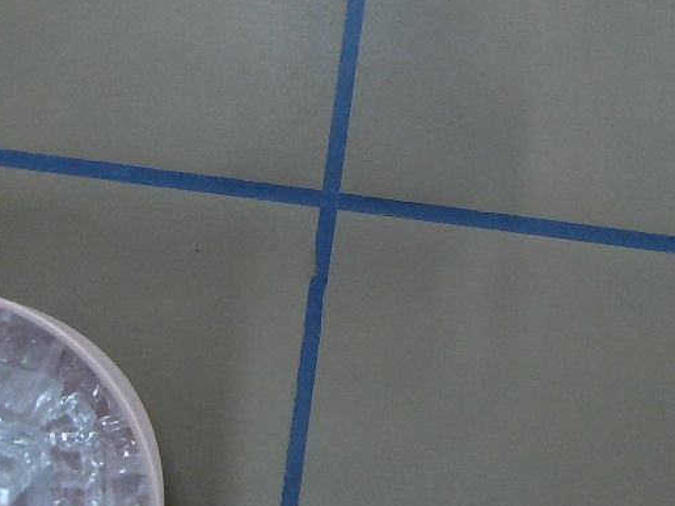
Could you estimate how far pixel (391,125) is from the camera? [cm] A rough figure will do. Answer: 35 cm from the camera.
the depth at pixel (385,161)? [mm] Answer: It's roughly 354 mm from the lens.
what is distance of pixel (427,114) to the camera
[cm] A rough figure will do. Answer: Roughly 36 cm.
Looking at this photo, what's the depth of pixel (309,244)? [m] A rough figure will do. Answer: 0.35 m.
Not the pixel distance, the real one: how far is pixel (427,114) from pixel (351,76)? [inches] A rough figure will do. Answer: Straight line: 2 in.
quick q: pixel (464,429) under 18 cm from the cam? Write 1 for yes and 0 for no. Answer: 0
